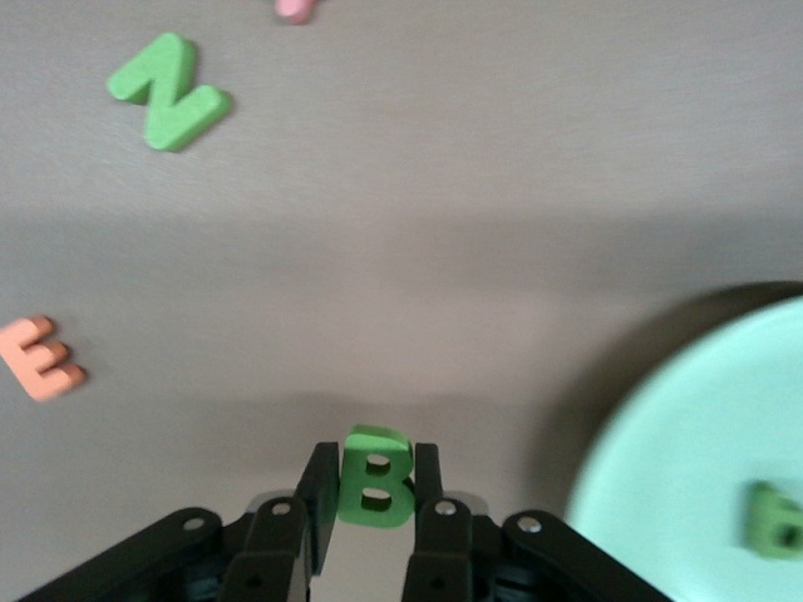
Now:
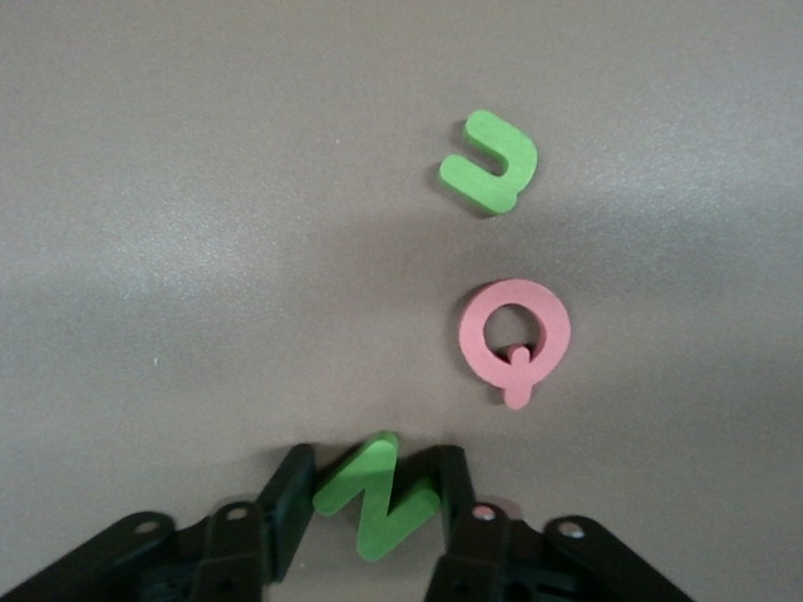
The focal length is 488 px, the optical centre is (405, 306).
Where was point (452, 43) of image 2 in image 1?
out of view
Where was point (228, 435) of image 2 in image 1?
[42, 23]
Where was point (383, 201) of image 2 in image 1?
out of view
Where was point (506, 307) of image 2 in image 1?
out of view
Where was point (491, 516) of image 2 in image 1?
on the gripper
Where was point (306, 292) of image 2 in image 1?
out of view
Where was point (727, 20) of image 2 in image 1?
out of view
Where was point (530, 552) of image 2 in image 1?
on the gripper
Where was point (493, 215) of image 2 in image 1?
out of view
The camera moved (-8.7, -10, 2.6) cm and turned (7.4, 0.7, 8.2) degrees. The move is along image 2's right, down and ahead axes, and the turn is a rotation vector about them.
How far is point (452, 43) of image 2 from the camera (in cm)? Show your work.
In image 1: out of view, so can't triangulate
Estimated depth: about 14.2 cm
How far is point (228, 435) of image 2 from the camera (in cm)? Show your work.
In image 1: (42, 23)
Lens distortion: small
Corrected for the turn = (42, 23) rotated by (-7.4, -0.7, -8.2) degrees = (23, 150)
Disparity in y = 150 - 435 = -285 px
Pixels from centre = 150 - 306 = -156 px
Depth = (focal length * move down - pixels from centre * move ahead) / disparity = (488 * (-10) - (-156) * 2.6) / (-285) = (-4880 - (-405.6)) / (-285) = -4474.4 / (-285) = 15.7 cm
